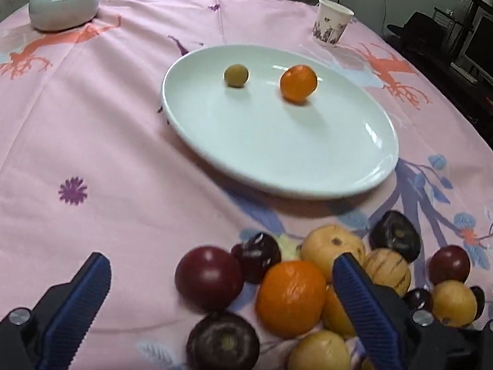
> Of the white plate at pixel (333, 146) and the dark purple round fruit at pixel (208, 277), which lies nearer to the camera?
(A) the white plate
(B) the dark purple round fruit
B
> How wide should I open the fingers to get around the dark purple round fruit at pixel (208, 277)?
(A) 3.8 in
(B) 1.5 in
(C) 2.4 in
B
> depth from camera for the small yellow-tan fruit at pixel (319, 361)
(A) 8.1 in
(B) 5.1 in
B
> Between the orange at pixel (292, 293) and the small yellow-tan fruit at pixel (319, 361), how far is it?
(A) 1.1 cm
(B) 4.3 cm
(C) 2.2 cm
B
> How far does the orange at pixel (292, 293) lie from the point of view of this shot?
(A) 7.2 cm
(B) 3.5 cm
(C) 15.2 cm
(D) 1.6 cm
C
